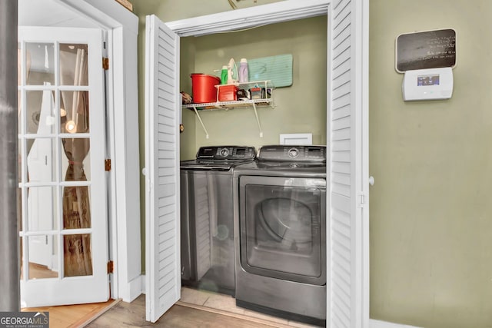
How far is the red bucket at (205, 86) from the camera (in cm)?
228.7
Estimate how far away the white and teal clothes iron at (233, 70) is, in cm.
228.1
